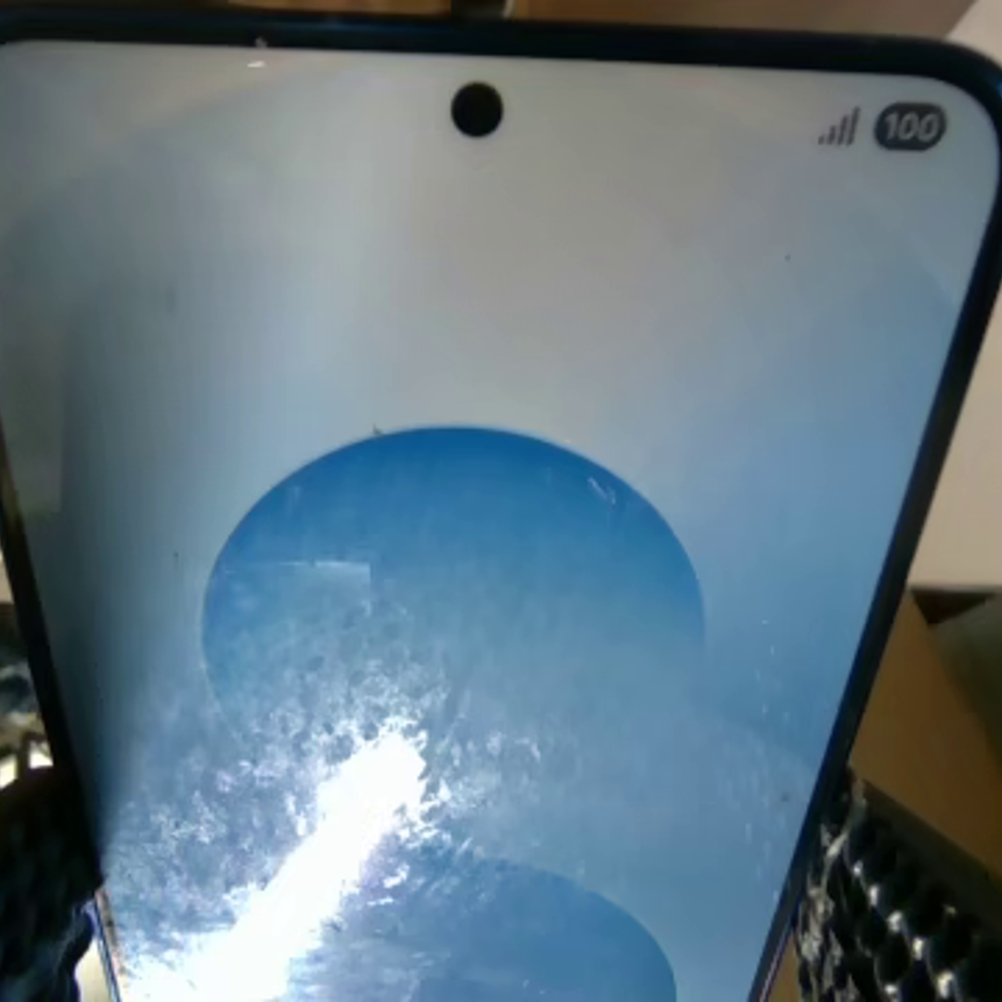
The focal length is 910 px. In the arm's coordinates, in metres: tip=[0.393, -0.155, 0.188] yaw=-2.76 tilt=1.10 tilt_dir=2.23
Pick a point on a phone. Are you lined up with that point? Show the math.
Phone: at (471, 315)
Where the gripper would land, going straight down: (449, 821)
Error right in the image ~ 0.022 m
Error up in the image ~ 0.034 m
Image right, in the arm's axes = (cos(yaw), sin(yaw)) = (cos(-2.76), sin(-2.76)) = (-0.928, -0.372)
Image up, in the arm's axes = (-sin(yaw), cos(yaw)) = (0.372, -0.928)
Move = error right * image right + error up * image up = 0.022 * (-0.928, -0.372) + 0.034 * (0.372, -0.928) = (-0.008, -0.040) m
New position = tip + move = (0.393, -0.155) + (-0.008, -0.040) = (0.385, -0.195) m
Length of the move = sqrt((-0.008)**2 + (-0.040)**2) = 0.041 m
Lined up (within 0.02 m)? 0.041 >= 0.02, so no
